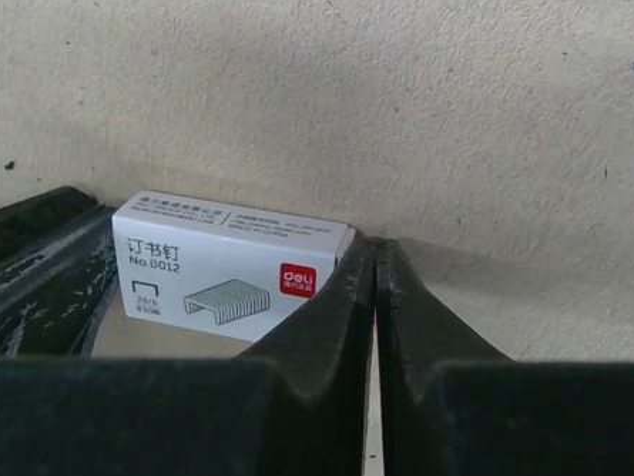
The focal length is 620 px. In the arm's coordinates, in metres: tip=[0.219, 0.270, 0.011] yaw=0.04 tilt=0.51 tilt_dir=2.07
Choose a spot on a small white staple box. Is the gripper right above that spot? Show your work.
Small white staple box: pixel (222, 264)
Spot straight below the gripper: (375, 246)
Gap right in the image ≈ -0.032 m
Gap up in the image ≈ 0.000 m
Image right, in the arm's axes = (cos(yaw), sin(yaw)) = (cos(0.04), sin(0.04)) = (0.999, 0.040)
Image up, in the arm's axes = (-sin(yaw), cos(yaw)) = (-0.040, 0.999)
Move = gap right × image right + gap up × image up = -0.032 × (0.999, 0.040) + 0.000 × (-0.040, 0.999) = (-0.032, -0.001) m
Target = tip + move = (0.219, 0.270) + (-0.032, -0.001) = (0.187, 0.269) m
Distance to move = √((-0.032)² + (-0.001)²) = 0.032 m
Lined up (within 0.02 m)? 0.032 ≥ 0.02, so no
